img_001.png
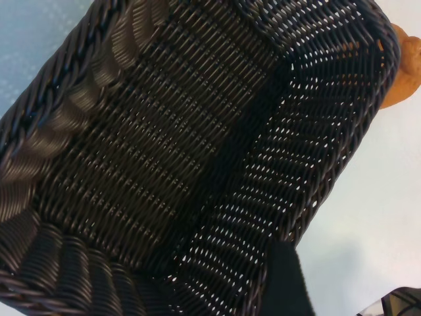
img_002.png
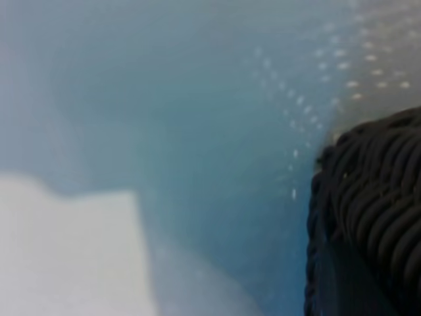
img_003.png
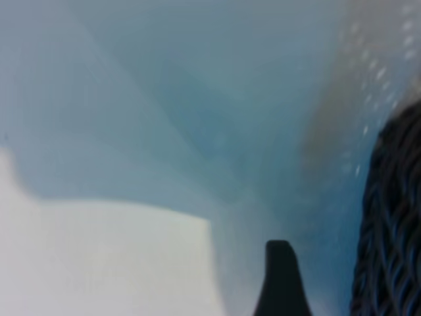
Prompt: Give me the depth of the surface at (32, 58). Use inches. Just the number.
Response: 3.3

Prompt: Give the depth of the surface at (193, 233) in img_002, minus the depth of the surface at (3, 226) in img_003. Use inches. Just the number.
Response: 1.5

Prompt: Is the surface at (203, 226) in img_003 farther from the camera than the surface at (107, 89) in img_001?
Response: nope

